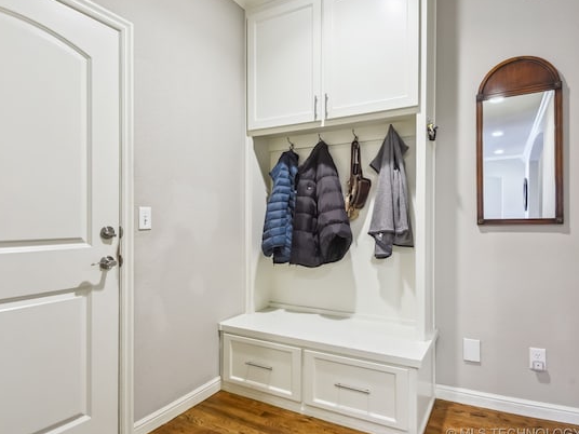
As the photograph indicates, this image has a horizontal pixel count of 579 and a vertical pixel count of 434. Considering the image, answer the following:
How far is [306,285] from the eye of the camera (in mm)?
2491

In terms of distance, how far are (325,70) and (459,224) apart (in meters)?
1.22

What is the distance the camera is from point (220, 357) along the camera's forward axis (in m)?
2.22

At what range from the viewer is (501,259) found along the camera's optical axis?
194cm

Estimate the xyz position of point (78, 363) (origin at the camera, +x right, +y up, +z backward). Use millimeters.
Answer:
(-894, -621, -1490)

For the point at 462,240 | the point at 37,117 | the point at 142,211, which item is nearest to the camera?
the point at 37,117

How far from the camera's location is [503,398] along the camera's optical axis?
75.8 inches

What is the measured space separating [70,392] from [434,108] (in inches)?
92.6

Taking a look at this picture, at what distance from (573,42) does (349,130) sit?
1.26 meters

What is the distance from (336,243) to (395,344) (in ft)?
2.25

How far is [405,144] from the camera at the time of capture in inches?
82.7

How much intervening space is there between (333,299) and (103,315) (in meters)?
1.40

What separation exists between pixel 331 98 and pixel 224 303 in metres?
1.45

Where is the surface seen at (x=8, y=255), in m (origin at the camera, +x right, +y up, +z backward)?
(-1.02, -0.14, -1.28)

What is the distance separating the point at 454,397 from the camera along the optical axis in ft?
6.69

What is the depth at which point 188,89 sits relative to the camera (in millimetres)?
1978

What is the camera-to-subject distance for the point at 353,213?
2.26m

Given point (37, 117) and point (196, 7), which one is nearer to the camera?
point (37, 117)

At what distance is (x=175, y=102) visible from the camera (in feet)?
6.25

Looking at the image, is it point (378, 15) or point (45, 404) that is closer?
point (45, 404)

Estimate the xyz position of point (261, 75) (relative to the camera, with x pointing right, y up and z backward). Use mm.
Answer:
(-183, 956, -2330)

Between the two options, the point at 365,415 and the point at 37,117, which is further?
the point at 365,415

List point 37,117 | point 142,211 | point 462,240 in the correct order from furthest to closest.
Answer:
1. point 462,240
2. point 142,211
3. point 37,117
